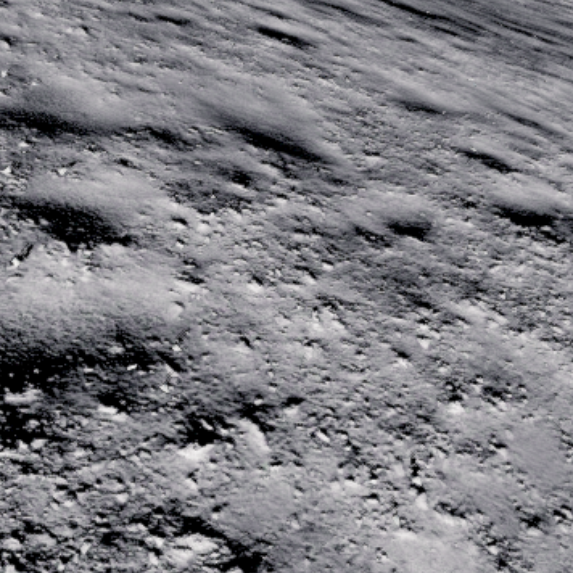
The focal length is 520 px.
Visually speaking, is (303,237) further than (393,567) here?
Yes

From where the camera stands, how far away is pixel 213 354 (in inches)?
97.5

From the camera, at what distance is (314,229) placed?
3476mm

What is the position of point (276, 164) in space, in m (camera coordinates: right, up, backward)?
(-0.08, 0.96, -4.00)

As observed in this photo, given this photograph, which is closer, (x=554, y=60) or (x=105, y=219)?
(x=105, y=219)

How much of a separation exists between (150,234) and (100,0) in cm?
431

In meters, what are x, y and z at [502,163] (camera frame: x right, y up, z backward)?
(2.27, 1.30, -5.25)

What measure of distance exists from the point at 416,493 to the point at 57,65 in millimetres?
4266

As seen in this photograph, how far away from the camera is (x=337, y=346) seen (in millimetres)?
2716

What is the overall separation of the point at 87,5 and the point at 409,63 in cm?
427

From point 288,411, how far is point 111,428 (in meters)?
0.75

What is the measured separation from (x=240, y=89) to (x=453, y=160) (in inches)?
86.4

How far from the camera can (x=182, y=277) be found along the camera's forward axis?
2.81 metres

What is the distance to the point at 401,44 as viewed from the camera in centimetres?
792

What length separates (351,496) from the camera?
2118 mm

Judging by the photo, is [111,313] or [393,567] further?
[111,313]

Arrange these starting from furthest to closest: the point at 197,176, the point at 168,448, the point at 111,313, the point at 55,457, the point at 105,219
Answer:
the point at 197,176 → the point at 105,219 → the point at 111,313 → the point at 168,448 → the point at 55,457

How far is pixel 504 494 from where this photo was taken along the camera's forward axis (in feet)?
7.55

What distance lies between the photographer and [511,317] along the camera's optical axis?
3288 millimetres

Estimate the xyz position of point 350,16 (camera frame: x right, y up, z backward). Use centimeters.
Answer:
(107, 454, -840)

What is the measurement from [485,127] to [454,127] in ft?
1.77

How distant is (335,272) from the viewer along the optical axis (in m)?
3.18

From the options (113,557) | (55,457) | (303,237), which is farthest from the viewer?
(303,237)
